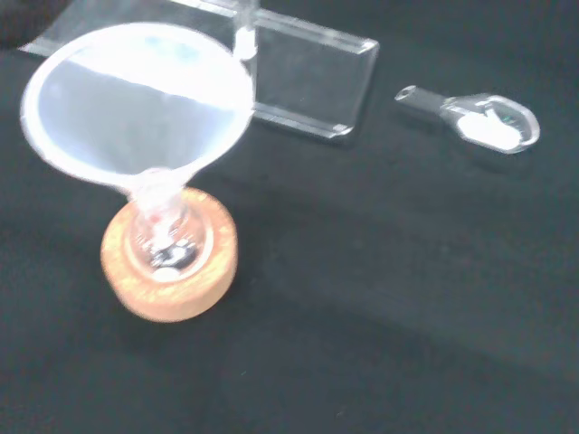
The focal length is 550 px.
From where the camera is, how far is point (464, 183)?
1.339ft

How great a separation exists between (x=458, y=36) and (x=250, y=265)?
27.7 cm

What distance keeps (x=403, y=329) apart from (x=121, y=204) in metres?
0.20

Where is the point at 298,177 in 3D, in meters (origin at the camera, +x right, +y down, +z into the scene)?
(0.005, -0.029, 0.400)

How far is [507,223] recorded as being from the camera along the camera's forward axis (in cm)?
39.5

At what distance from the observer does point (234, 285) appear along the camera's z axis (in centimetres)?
35.8

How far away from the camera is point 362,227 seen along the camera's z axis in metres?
0.39

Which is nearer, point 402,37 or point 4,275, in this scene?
point 4,275

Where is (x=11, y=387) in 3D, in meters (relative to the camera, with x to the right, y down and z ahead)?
(-0.161, 0.097, 0.320)

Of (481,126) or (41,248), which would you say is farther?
(481,126)

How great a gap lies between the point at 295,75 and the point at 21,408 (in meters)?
0.30

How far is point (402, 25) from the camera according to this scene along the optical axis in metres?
0.48

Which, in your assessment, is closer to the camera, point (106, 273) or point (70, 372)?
point (70, 372)

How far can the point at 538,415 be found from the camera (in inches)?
13.12

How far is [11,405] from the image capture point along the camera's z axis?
31.5 cm

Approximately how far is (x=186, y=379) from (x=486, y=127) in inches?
11.24

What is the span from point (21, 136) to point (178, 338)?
0.629 ft

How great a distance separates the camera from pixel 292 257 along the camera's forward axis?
0.37 metres

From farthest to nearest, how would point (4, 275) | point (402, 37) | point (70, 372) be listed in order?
1. point (402, 37)
2. point (4, 275)
3. point (70, 372)

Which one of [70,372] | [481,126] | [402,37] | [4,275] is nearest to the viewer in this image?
[70,372]

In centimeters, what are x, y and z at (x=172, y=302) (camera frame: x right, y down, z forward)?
(-7.0, 4.9, 32.2)

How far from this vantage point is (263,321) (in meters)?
0.35

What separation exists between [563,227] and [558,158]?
2.37 inches
